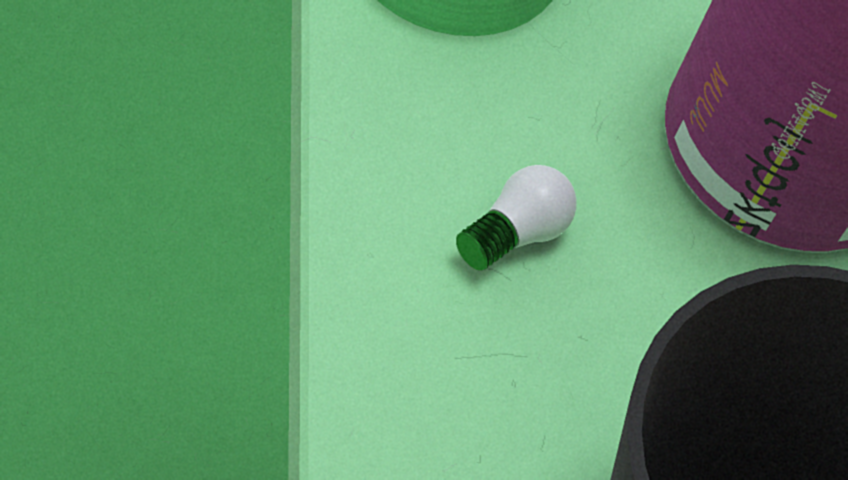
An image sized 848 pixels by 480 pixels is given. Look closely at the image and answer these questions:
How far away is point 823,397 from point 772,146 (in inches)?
2.97

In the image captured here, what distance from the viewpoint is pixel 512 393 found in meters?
0.508

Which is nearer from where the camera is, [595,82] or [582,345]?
[582,345]

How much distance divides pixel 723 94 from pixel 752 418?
8.9 cm

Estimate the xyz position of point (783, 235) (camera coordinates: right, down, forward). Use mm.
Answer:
(97, -1, 534)

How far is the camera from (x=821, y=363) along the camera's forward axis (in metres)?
0.454

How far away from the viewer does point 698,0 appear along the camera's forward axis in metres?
0.584

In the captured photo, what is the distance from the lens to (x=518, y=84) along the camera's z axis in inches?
21.96

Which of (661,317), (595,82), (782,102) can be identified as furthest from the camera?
(595,82)

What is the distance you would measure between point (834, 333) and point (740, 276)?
3.2 centimetres

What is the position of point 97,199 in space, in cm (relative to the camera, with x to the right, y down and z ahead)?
(-24.4, -3.0, 148.6)

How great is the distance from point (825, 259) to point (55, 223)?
39.38 inches

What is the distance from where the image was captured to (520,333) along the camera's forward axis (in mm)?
518

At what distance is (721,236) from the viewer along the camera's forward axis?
21.40 inches

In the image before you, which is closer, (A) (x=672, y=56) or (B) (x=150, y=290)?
(A) (x=672, y=56)

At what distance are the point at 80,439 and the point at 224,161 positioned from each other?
0.255 meters

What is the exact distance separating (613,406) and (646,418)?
2.80 inches

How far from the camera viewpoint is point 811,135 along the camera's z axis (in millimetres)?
497

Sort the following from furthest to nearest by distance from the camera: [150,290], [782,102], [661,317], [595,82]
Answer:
[150,290] → [595,82] → [661,317] → [782,102]

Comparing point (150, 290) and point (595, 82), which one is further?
point (150, 290)

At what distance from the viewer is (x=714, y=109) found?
519 millimetres

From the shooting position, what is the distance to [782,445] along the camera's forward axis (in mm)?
479

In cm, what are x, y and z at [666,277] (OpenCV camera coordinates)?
(6.5, 1.0, 53.4)
